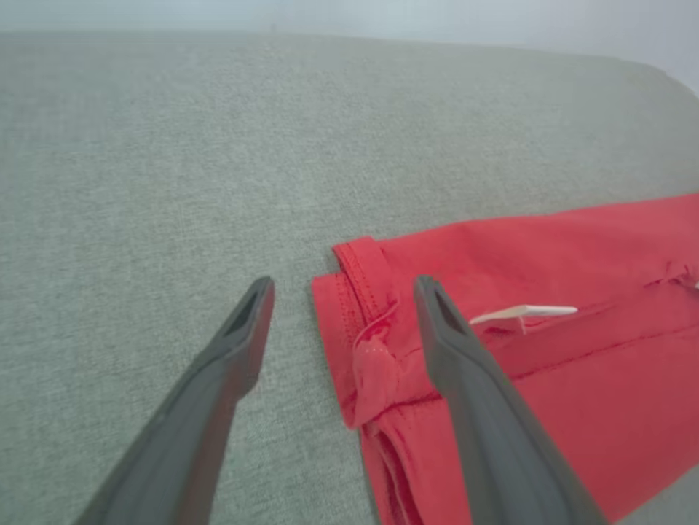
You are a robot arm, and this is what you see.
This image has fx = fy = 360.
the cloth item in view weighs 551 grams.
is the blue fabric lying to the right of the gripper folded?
the fabric on the right is red, not blue, and it does look folded.

Give me the range from the camera to pixel (x=14, y=453). No need to be exact. Write numbers in words.
twelve centimetres

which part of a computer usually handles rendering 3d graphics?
the gpu, or graphics card

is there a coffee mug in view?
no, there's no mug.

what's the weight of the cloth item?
it weighs 551 grams.

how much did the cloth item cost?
i can't tell what it cost from a photo.

